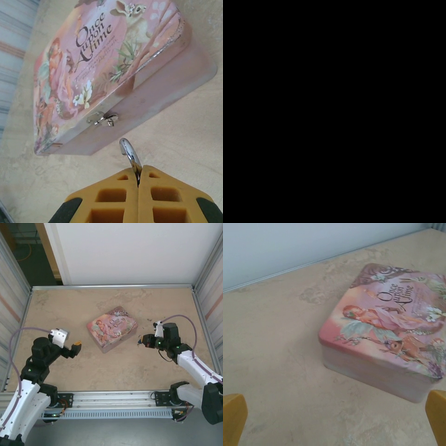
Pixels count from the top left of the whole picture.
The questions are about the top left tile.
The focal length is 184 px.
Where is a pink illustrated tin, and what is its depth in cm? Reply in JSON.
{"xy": [98, 61], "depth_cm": 19.5}
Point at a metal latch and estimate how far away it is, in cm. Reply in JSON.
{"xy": [102, 119], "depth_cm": 19.5}
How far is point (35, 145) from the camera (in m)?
0.249
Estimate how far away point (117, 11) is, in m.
0.192
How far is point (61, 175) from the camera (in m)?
0.347
